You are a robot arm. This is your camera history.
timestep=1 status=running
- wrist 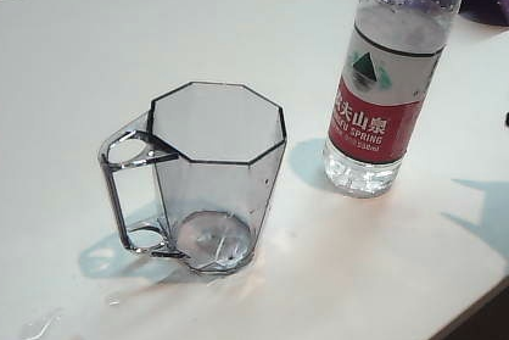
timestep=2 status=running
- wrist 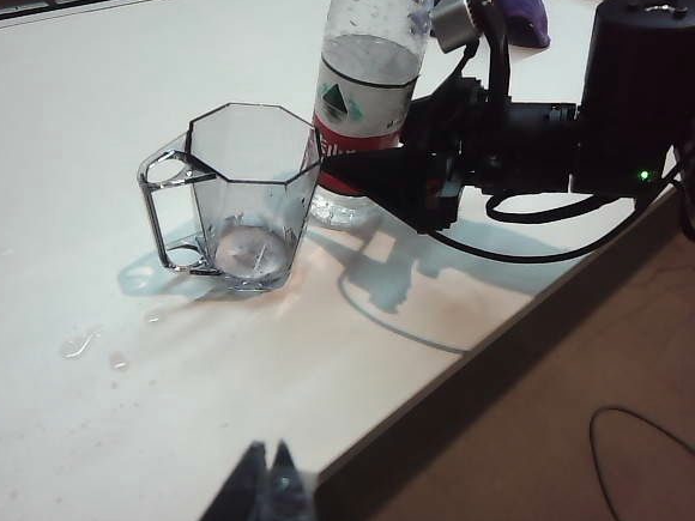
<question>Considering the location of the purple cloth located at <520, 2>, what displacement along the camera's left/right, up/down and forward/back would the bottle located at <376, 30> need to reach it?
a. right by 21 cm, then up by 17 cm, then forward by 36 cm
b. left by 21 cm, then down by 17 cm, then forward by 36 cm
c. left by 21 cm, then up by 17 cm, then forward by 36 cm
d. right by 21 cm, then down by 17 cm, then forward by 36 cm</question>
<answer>a</answer>
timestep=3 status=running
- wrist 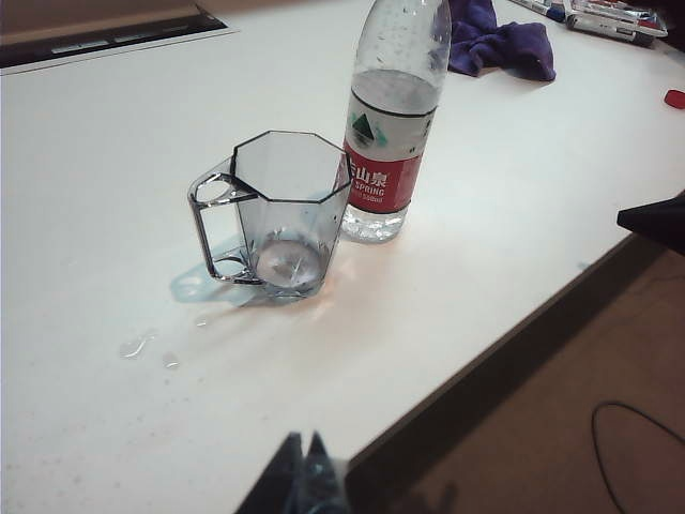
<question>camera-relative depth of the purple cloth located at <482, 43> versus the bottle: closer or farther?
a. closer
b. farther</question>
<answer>b</answer>
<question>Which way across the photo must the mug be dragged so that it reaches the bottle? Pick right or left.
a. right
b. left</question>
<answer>a</answer>
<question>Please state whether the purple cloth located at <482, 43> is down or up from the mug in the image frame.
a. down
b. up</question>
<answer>b</answer>
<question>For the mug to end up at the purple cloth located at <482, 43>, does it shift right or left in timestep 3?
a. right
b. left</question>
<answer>a</answer>
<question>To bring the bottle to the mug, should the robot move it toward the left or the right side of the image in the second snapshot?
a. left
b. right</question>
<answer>a</answer>
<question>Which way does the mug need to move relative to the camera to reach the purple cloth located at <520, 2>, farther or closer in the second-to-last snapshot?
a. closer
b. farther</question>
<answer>b</answer>
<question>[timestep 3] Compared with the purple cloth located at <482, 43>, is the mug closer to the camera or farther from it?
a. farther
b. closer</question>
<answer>b</answer>
